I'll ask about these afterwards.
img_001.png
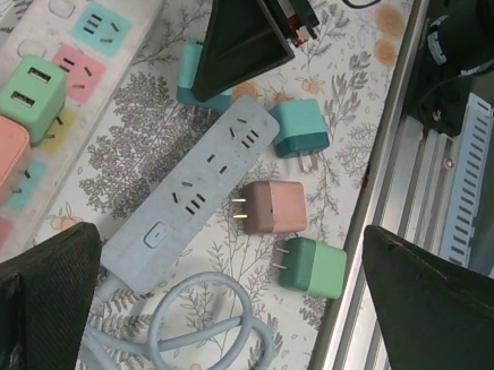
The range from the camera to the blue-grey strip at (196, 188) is 325 mm.
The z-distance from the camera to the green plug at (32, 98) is 245 mm.
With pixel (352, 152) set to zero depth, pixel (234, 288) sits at -100 mm.
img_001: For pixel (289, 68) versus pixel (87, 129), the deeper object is pixel (289, 68).
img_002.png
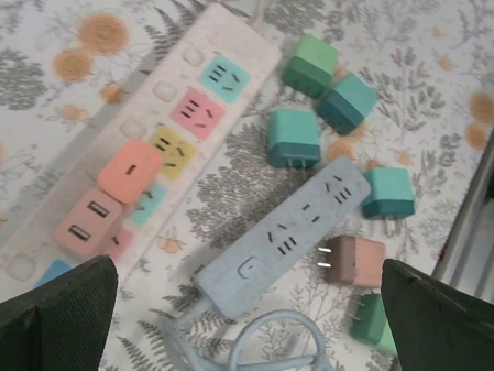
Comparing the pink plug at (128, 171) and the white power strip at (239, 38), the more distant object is the white power strip.
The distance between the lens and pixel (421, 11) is 508 mm.
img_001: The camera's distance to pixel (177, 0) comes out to 382 mm.
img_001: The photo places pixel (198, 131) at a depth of 365 mm.
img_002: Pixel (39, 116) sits 341 mm from the camera.
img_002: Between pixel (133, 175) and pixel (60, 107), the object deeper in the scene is pixel (60, 107).
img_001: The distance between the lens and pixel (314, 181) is 400 mm.
